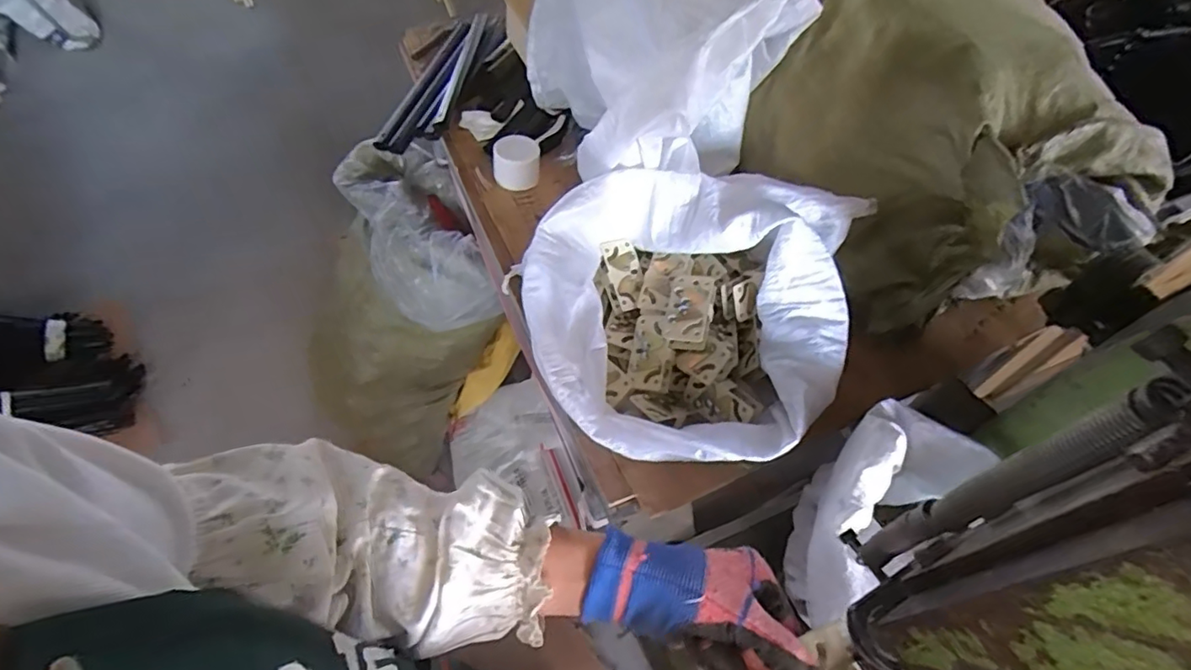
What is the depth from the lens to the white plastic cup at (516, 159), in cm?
81.9
